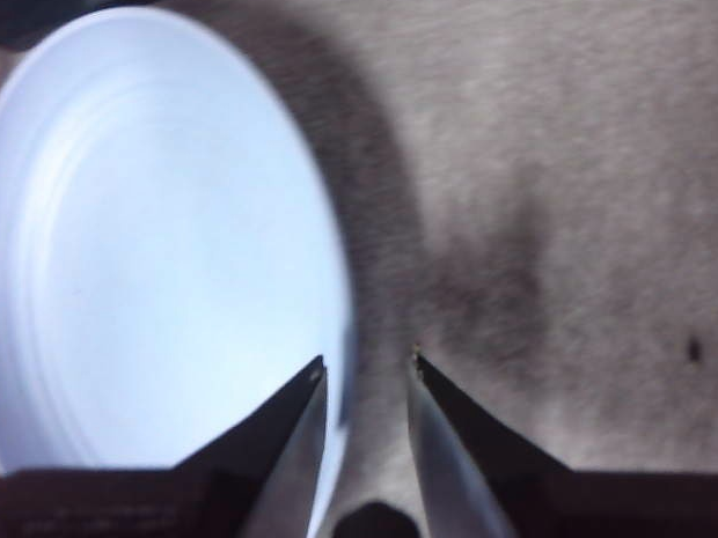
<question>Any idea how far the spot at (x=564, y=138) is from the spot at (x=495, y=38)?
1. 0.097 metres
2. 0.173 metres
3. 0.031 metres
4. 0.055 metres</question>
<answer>3. 0.031 metres</answer>
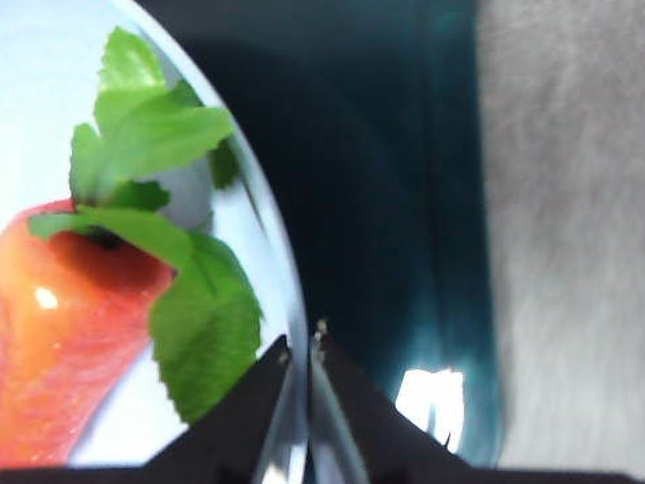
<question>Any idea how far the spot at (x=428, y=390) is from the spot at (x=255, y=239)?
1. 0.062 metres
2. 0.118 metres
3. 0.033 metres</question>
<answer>1. 0.062 metres</answer>
